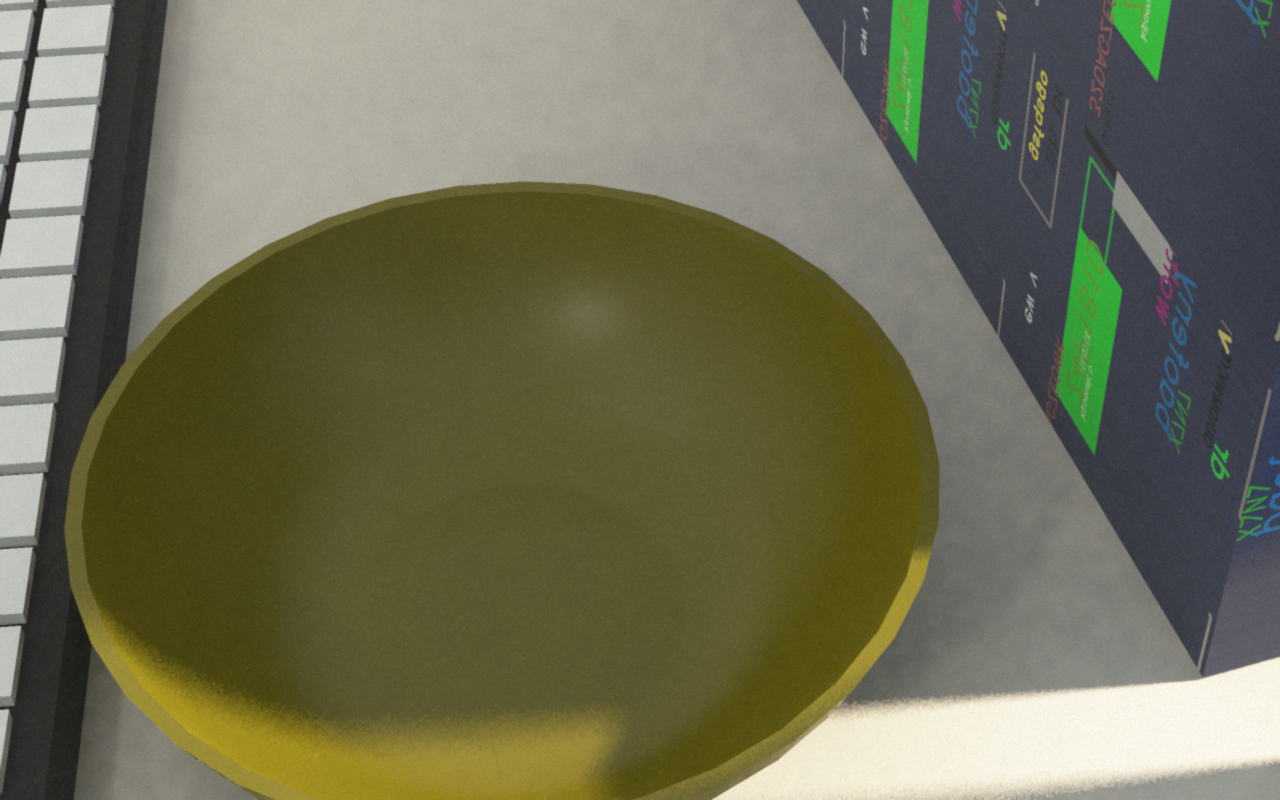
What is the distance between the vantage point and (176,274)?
52.1 cm

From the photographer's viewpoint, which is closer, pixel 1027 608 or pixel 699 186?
pixel 1027 608

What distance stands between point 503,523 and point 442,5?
0.177 metres

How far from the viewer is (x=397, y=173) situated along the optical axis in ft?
1.781

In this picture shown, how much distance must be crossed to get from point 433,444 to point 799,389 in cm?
7.6

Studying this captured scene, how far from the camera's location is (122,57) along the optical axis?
553 mm

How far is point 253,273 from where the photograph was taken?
45.8 cm

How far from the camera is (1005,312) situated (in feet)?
1.613

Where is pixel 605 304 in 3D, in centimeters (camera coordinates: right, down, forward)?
(-0.7, -1.9, 47.6)

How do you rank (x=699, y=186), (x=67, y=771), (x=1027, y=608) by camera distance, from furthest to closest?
1. (x=699, y=186)
2. (x=1027, y=608)
3. (x=67, y=771)

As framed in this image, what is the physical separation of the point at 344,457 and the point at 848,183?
0.462 ft

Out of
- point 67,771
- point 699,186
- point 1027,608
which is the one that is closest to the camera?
point 67,771

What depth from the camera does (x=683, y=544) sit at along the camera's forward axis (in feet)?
1.500

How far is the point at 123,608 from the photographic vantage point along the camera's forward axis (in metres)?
0.412

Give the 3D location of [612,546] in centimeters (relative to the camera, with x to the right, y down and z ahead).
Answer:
(-0.5, 2.9, 45.8)

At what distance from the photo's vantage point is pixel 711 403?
467 mm

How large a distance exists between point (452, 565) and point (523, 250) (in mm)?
67

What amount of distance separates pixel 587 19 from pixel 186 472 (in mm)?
188

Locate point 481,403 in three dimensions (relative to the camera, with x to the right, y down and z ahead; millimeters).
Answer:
(-32, 1, 477)

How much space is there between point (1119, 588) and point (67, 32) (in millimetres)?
280

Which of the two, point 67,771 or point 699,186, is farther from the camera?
point 699,186

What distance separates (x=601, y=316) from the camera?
476 millimetres

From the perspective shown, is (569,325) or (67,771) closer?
(67,771)
